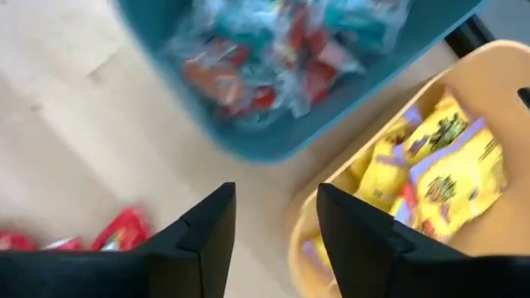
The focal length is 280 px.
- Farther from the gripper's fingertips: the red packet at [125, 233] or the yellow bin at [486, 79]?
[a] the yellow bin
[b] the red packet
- a
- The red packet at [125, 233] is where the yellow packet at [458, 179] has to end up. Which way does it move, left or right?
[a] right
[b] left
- b
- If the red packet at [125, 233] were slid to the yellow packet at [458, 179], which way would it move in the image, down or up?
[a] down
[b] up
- b
